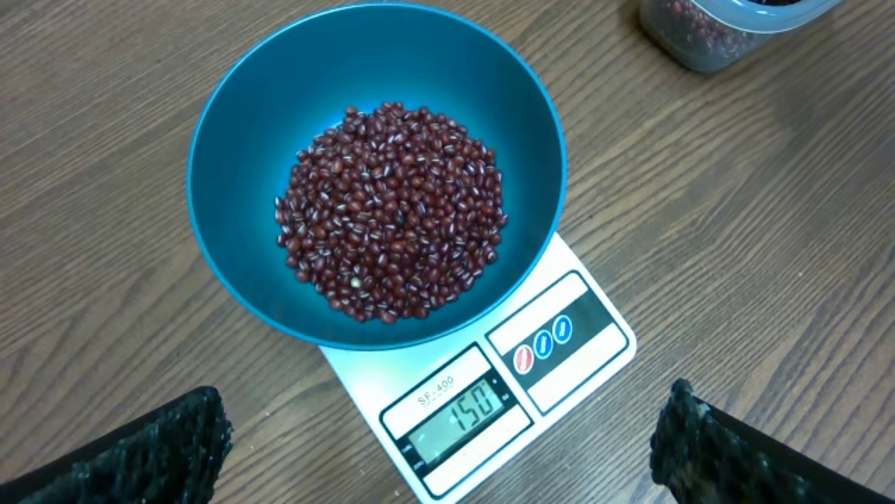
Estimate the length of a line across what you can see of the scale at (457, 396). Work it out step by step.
Physical size ≈ 15.3 cm
Edge pixels: (374, 434), (597, 286)
Size in pixels = √((597 - 374)² + (434 - 286)²) = 268 px
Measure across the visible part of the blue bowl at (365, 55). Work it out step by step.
Physical size ≈ 16.6 cm
Edge pixels: (186, 177), (567, 177)
Size in pixels = 567 - 186 = 381 px
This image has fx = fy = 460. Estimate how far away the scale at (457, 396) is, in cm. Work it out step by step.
Distance from the camera = focal length · physical size / size in pixels = 460 · 15.3 / 268 = 26.3 cm
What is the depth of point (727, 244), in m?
0.299
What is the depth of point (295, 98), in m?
0.247
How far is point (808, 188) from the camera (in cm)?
31.1
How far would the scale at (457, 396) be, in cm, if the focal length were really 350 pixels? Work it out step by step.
Distance from the camera = focal length · physical size / size in pixels = 350 · 15.3 / 268 = 20.0 cm
